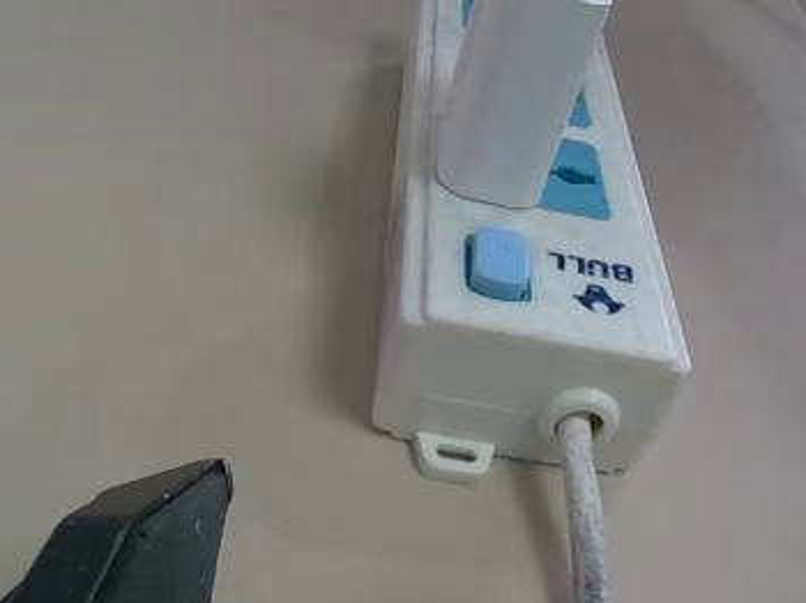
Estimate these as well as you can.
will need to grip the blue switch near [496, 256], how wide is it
1.3 cm
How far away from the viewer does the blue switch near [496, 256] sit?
17.0 cm
